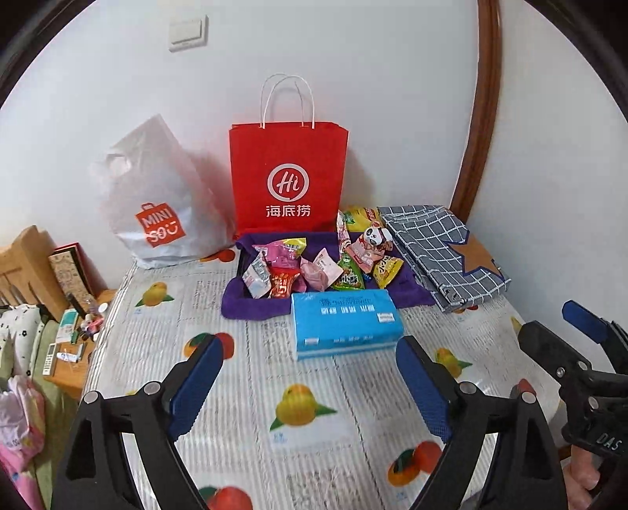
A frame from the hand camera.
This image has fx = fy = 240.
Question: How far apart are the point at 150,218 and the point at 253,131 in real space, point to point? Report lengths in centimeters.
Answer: 26 centimeters

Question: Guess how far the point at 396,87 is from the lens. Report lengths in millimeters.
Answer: 479 millimeters

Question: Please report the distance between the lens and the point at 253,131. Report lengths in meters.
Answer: 0.40 meters

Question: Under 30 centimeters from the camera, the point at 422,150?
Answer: No

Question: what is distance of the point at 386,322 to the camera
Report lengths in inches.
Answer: 13 inches

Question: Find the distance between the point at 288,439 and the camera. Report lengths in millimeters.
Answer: 224 millimeters

